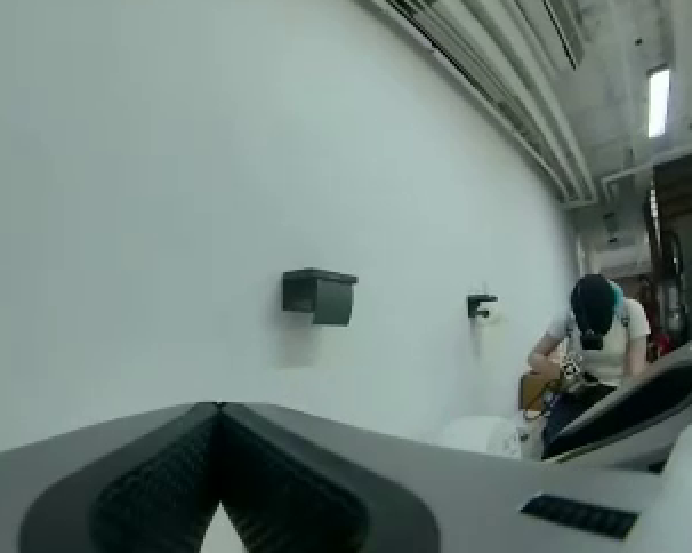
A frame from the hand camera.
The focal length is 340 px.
Prompt: Along the viewing direction, how far away is pixel column 416, row 465?
Response: 82 mm

Prompt: Range to pixel column 348, row 220?
Response: 1097 mm

Prompt: Depth ordering question: pixel column 295, row 465 in front of pixel column 542, row 133 relative to the camera? Reply YES or NO.
Response: YES

Prompt: hey which is further back, pixel column 535, row 382 or pixel column 373, row 417
Response: pixel column 535, row 382

Prompt: Estimate depth: pixel column 359, row 229.
Response: 1135 mm

